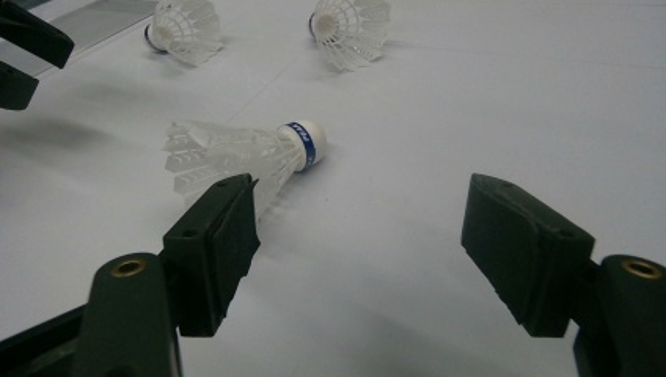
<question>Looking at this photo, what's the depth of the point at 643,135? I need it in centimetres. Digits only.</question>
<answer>18.1</answer>
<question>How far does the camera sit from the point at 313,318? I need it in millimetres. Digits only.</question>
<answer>134</answer>
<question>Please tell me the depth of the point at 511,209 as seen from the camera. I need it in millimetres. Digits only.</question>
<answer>77</answer>
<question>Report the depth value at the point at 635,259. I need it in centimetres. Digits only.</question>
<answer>6.4</answer>
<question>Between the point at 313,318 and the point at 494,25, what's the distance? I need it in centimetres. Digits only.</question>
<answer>28.2</answer>
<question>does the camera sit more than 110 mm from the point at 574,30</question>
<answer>yes</answer>
